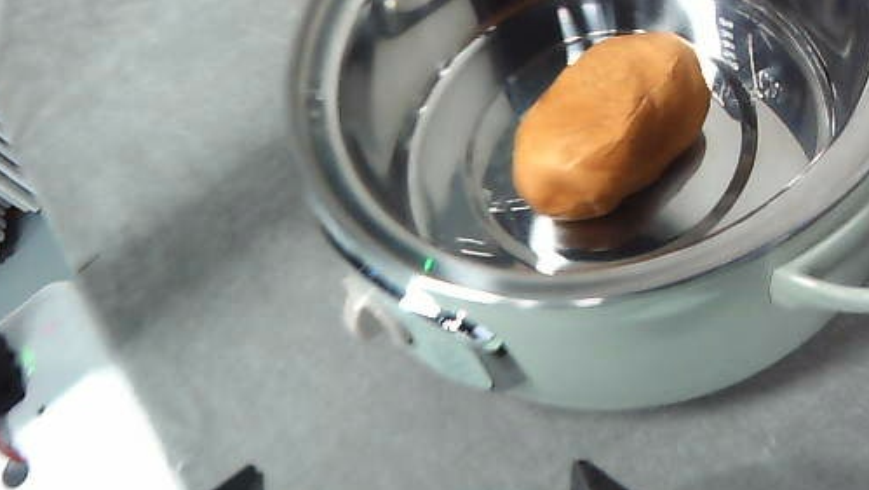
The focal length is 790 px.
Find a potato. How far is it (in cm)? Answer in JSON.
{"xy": [626, 110], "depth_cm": 31.1}
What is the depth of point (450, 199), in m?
0.396
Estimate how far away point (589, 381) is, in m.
0.309
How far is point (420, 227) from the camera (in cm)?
38.0
